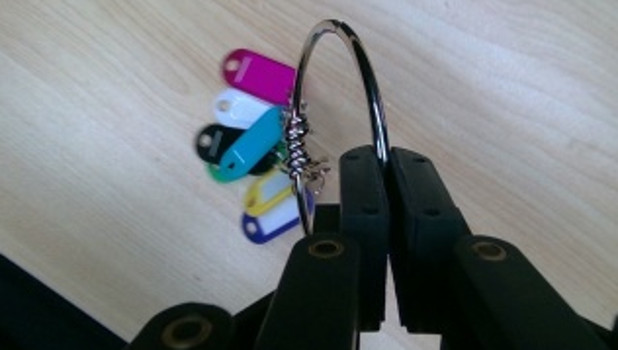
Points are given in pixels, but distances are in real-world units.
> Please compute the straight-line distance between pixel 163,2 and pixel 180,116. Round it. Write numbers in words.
Six centimetres
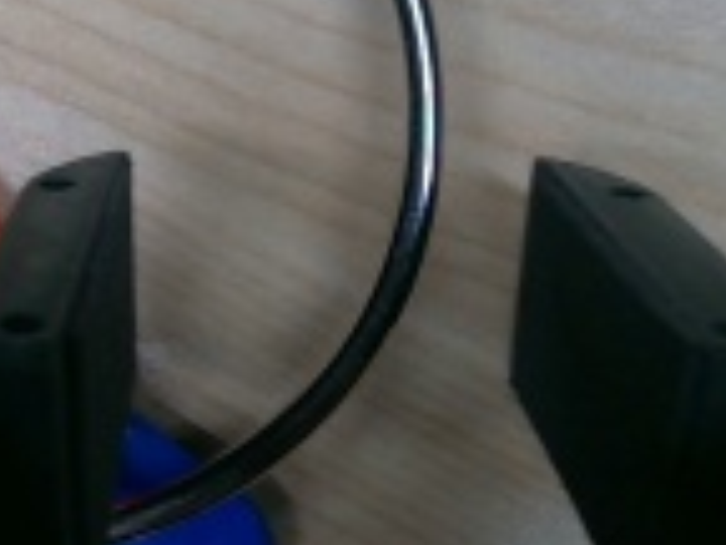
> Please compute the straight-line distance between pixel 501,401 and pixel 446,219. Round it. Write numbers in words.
Two centimetres
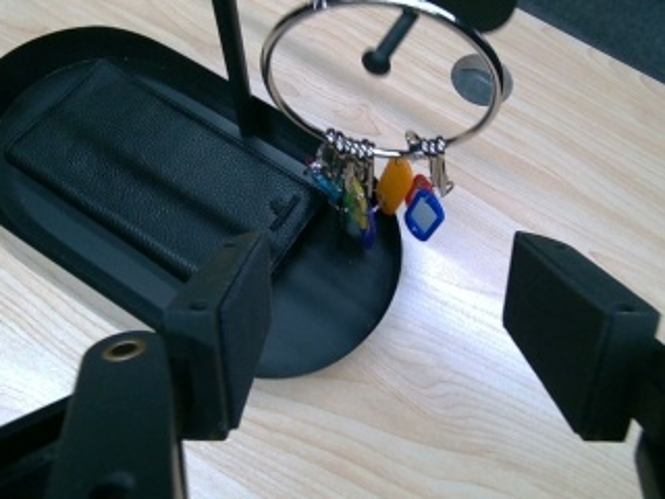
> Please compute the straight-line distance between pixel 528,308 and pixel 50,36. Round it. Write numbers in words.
Thirty-five centimetres
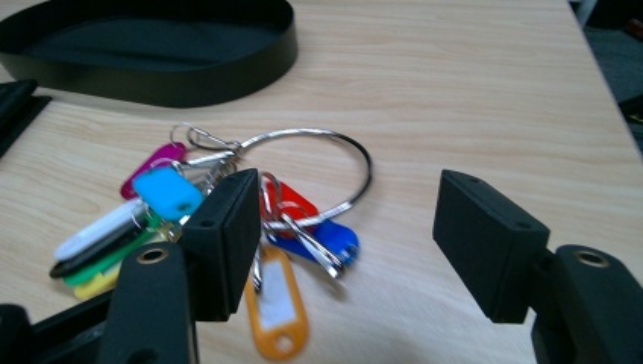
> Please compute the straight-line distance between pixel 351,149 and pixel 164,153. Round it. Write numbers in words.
Eleven centimetres
